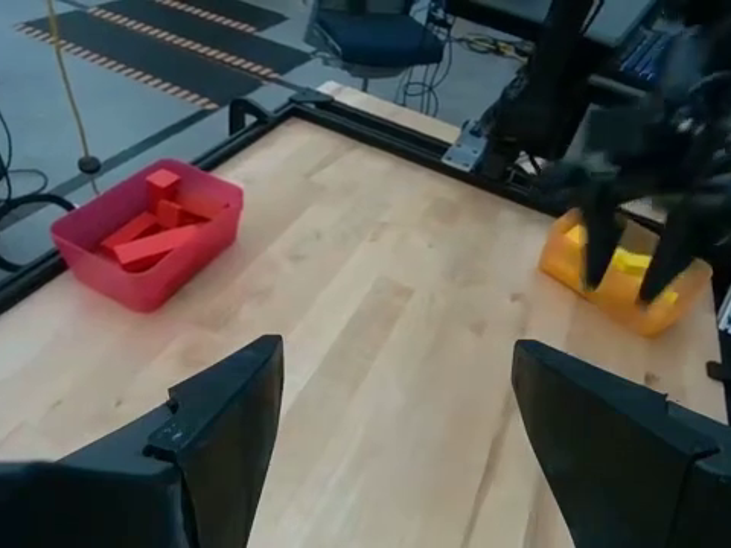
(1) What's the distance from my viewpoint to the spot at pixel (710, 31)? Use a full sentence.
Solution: From the viewpoint of this photo, the spot at pixel (710, 31) is 356 mm away.
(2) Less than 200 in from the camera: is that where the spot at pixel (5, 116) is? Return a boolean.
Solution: True
